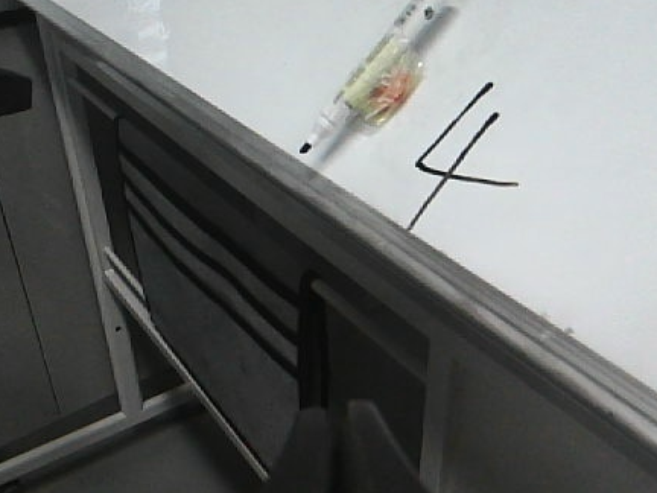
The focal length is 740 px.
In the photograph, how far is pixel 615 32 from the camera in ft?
1.206

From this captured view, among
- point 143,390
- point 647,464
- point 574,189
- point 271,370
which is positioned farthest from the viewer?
point 143,390

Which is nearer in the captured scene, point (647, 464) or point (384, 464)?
point (384, 464)

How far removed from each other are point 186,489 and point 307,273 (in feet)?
3.051

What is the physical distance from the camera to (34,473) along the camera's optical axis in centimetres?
139.2

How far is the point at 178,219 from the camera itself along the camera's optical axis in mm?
781

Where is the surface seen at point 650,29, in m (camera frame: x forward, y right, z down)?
(0.356, 0.153, -0.103)

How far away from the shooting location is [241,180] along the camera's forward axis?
0.542 meters

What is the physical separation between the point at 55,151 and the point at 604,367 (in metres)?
0.956

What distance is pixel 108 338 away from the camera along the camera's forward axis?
1299 mm

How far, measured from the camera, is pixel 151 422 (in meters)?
1.494

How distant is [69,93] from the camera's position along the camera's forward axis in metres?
1.022

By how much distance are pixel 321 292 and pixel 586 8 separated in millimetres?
284

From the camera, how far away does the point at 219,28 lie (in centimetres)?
59.4

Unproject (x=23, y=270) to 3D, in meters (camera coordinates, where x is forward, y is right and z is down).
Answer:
(1.163, -0.471, 0.037)

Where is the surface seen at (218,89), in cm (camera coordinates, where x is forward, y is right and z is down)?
(56.1, -8.2, -11.8)

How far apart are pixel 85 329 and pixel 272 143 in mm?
898

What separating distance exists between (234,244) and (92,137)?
1.516ft

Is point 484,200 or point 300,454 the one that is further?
point 484,200

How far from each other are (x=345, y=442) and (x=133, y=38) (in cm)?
63.9

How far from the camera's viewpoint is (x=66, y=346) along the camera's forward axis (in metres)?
1.278

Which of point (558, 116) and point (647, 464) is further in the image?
point (558, 116)

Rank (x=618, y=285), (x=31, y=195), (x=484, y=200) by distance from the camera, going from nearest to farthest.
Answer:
(x=618, y=285) < (x=484, y=200) < (x=31, y=195)
